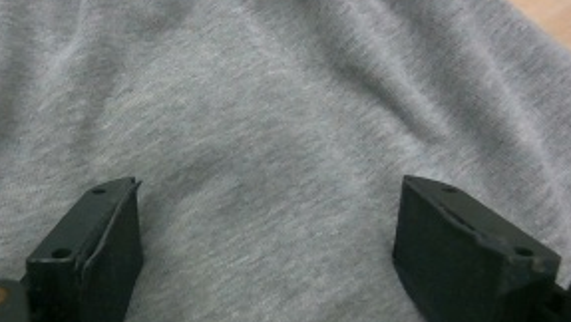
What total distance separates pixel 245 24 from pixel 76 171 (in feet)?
0.245

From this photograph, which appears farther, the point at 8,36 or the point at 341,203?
the point at 8,36

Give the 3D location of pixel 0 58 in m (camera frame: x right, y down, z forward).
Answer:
(-0.086, -0.031, 0.122)

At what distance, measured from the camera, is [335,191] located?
10.8 centimetres

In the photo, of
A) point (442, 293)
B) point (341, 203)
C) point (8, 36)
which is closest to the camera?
point (442, 293)

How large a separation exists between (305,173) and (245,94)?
0.098ft

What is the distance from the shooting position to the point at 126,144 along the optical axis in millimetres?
110

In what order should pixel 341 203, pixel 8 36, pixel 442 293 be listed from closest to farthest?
pixel 442 293, pixel 341 203, pixel 8 36

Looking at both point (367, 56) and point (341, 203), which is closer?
point (341, 203)

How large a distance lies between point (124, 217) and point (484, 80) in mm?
103

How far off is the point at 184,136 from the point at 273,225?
1.31 inches

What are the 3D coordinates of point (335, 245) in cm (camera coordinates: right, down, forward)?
(1.1, 1.9, 9.9)

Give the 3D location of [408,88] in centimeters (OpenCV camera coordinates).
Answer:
(3.4, -2.0, 12.8)

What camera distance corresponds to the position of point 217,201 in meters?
0.104

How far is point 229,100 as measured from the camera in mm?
120

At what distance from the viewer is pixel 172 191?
10.4 cm

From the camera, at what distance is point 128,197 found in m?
0.086

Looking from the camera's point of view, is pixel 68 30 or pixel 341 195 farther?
pixel 68 30

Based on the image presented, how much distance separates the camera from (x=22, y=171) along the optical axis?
0.341ft

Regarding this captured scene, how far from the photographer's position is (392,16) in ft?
0.503

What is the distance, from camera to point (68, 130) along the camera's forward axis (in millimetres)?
112

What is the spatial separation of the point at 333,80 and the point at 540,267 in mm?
79

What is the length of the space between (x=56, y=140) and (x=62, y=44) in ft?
0.139
